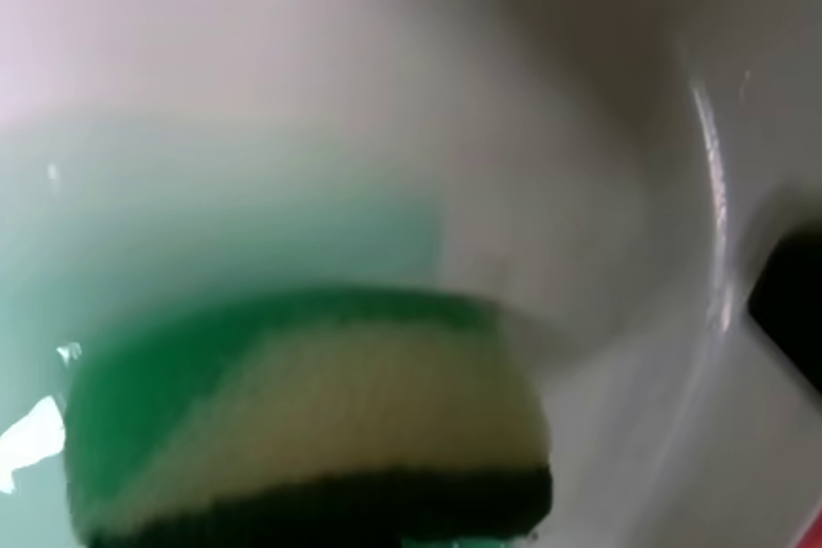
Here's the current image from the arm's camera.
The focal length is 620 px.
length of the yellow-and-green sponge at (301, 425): 2.5 in.
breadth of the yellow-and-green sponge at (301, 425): 1.2 in.
